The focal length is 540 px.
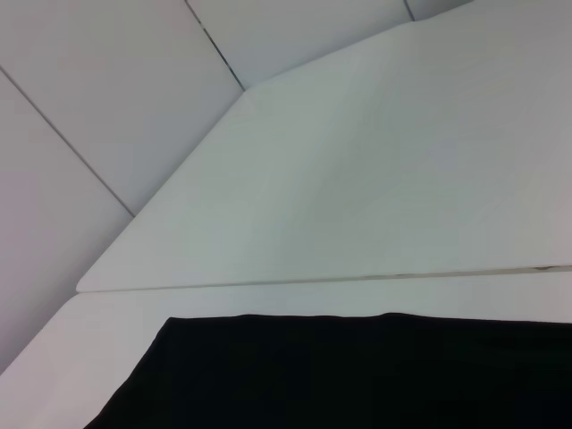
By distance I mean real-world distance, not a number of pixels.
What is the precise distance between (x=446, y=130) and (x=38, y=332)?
68.9 centimetres

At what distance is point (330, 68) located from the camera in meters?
0.98

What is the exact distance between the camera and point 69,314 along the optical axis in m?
0.80

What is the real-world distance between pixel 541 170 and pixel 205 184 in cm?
56.3

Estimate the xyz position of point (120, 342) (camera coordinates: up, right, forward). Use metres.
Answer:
(-0.150, -0.203, 0.646)

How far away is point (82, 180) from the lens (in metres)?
0.94

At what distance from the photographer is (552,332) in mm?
335

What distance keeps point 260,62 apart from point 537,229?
82.8cm

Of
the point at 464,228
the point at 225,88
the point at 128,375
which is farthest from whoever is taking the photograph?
the point at 225,88

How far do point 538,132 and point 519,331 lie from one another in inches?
8.96

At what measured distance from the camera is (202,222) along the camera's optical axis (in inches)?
30.87

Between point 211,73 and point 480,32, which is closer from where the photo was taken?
point 480,32

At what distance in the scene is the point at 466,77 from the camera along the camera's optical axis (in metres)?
0.66

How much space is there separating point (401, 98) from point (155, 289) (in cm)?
40.7

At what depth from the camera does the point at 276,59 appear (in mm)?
1105

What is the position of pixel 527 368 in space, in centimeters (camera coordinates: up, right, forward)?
(-9.1, 14.1, 32.6)

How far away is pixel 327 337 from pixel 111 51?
755 mm

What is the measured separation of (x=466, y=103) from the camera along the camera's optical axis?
615 mm

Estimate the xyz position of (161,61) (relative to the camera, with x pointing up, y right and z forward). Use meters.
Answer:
(0.301, -0.252, 1.056)

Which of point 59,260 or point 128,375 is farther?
point 59,260

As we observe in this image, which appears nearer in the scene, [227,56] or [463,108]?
[463,108]

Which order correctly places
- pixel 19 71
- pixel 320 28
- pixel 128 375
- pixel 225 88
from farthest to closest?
pixel 225 88 → pixel 320 28 → pixel 19 71 → pixel 128 375

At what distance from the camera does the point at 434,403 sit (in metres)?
0.34
